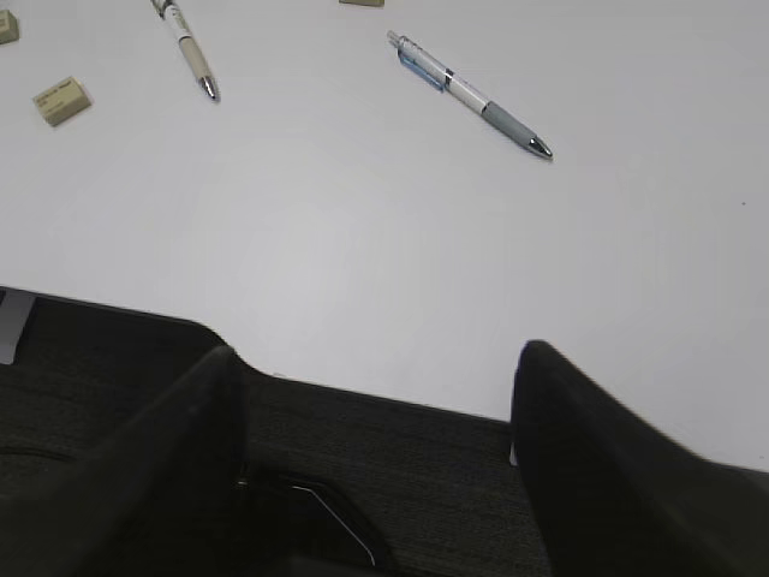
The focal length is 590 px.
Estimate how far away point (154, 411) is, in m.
0.091
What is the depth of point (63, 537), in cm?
6.1
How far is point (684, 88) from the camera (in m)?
0.401
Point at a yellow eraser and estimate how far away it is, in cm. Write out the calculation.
Position in the image: (63, 101)
Edges: (41, 114), (83, 89)
Size in the image = sqrt((83 - 41)^2 + (114 - 89)^2) = 49 px
True size: about 3.3 cm
Distance = focal length * true size / size in the image = 590 * 3.3 / 49 = 39.7 cm
